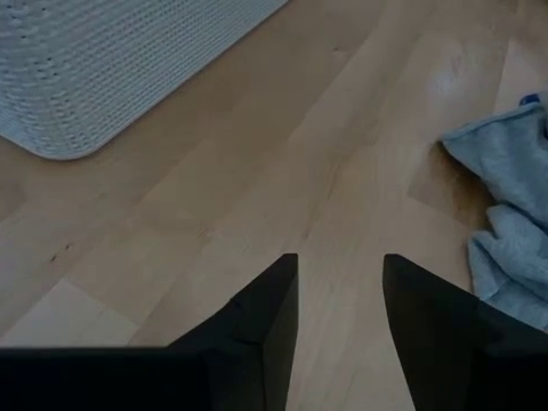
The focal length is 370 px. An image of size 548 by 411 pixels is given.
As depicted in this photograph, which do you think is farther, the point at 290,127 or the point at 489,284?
the point at 290,127

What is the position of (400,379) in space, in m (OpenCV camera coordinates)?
(0.059, 0.082, 0.167)

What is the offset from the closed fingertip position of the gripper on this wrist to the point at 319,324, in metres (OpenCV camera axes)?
(0.001, 0.037, 0.069)

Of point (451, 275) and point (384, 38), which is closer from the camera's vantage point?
point (451, 275)

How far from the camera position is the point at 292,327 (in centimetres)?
9.1

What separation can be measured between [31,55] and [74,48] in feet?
0.054

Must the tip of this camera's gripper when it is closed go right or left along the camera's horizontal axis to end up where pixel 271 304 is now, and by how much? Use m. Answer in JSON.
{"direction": "left", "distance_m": 0.021}

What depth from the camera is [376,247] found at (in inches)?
8.11

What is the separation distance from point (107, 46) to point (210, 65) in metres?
0.099

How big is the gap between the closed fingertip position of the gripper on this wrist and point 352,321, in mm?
83

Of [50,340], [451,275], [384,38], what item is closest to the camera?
[50,340]

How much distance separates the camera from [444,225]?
22.2 centimetres

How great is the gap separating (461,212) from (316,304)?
0.121 meters

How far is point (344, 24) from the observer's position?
13.23 inches

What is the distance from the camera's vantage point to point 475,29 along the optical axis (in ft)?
1.248

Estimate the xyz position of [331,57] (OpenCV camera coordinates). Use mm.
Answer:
(48, -122, 303)

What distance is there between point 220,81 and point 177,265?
14.1 centimetres

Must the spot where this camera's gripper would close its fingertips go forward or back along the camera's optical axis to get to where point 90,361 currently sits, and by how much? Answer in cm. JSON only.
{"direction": "back", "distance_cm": 7.1}

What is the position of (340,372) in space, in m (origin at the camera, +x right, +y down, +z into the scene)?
(0.031, 0.076, 0.165)

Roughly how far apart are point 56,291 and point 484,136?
254mm

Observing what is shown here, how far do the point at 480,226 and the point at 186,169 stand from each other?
0.185 metres

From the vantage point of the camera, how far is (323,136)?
249 millimetres

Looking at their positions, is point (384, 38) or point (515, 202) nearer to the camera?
point (515, 202)

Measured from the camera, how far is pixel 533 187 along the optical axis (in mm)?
198

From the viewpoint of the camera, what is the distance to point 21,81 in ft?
0.548

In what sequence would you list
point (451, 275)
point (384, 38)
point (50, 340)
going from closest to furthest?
1. point (50, 340)
2. point (451, 275)
3. point (384, 38)

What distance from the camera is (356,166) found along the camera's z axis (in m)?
0.239
